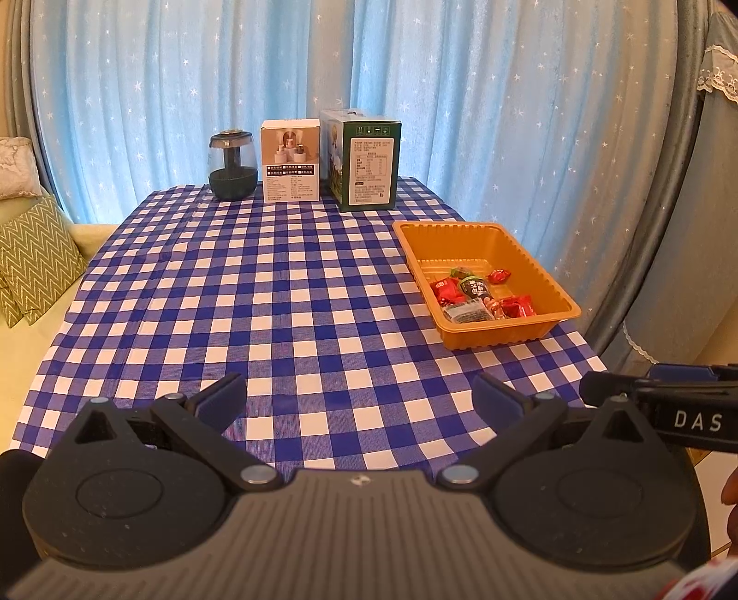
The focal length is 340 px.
### What's the distance from my viewpoint to the surface at (266,148)?
About 718 millimeters.

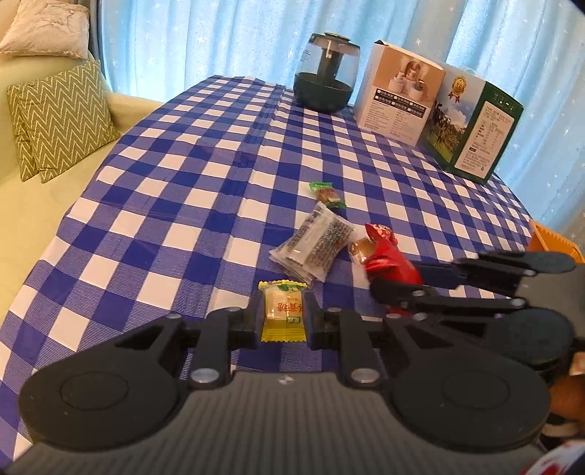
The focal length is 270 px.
### What's the distance from my viewpoint to the surface at (329,170)?
About 348 millimeters.

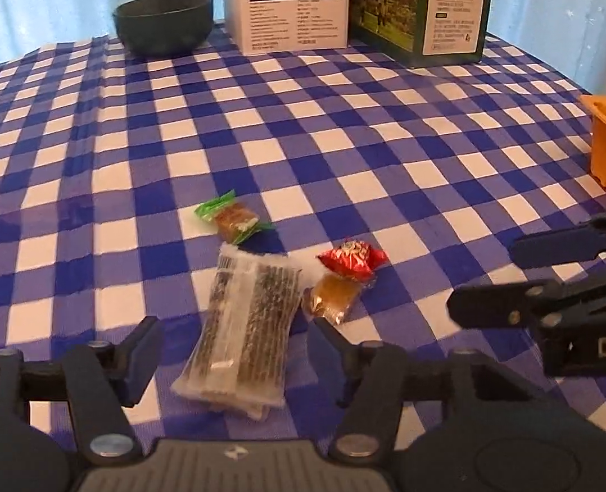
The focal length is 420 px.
### What's the distance from my viewpoint to the surface at (145,227)?
About 251 millimeters.

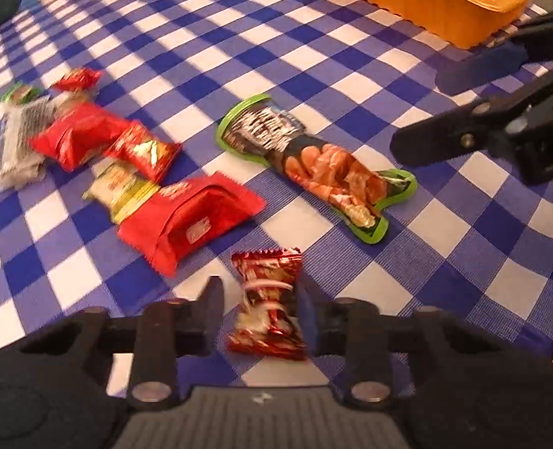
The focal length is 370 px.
### What's the distance from my viewpoint to the surface at (319,428)?
About 55 millimeters.

